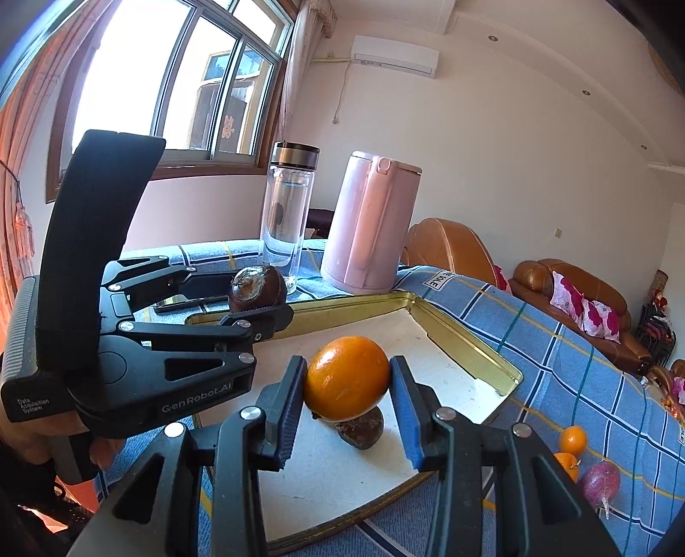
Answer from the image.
Not the length, the width: how wide is the orange at [348, 375]? -> Approximately 3.4 cm.
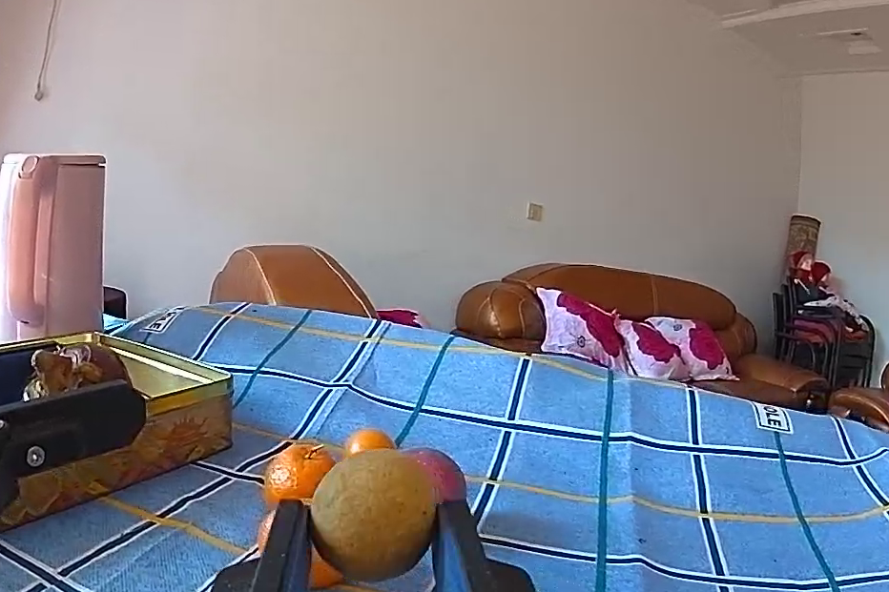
Not the length, the width: how wide is the yellow-green round fruit? -> Approximately 2.4 cm.
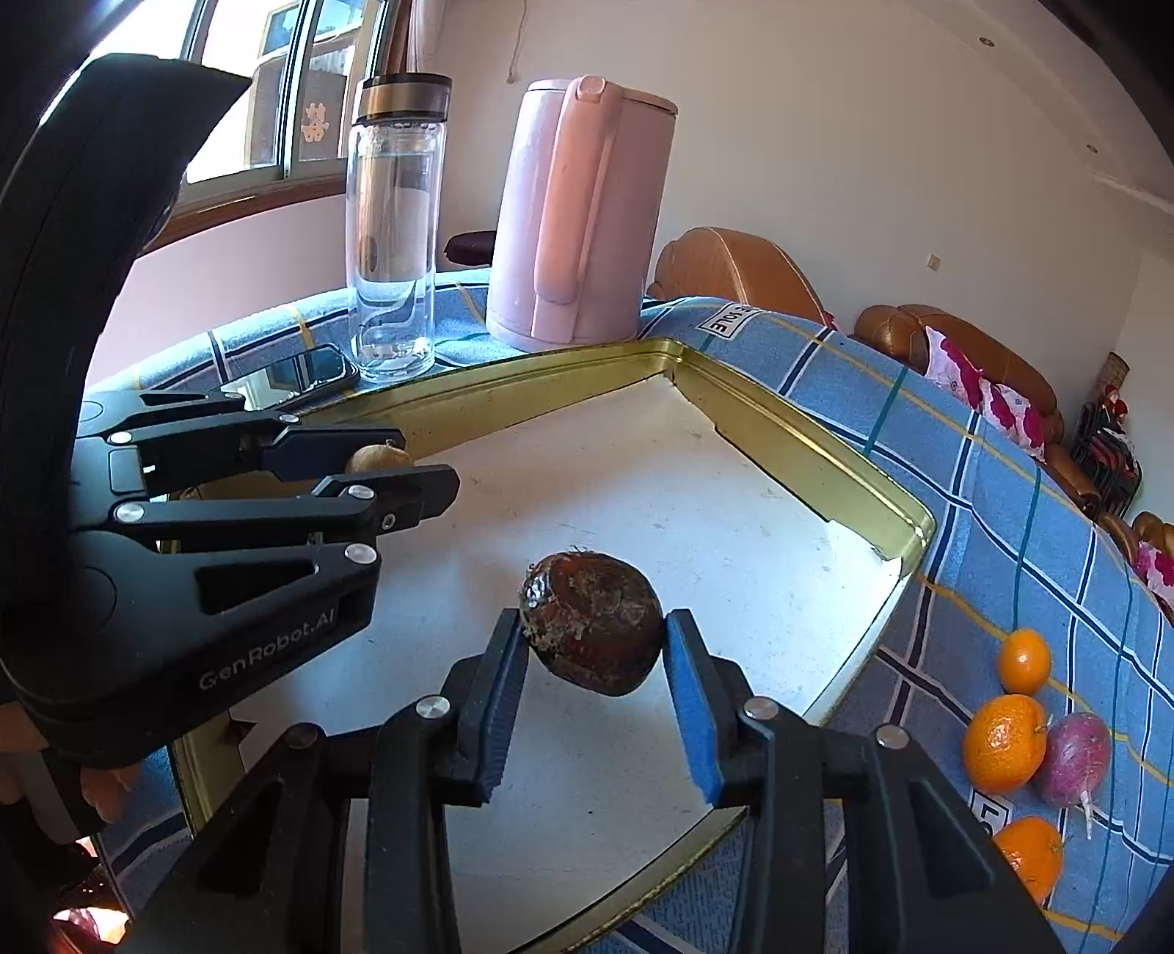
Not the length, the width: how wide is the larger dark brown wrinkled fruit? -> Approximately 3.9 cm.
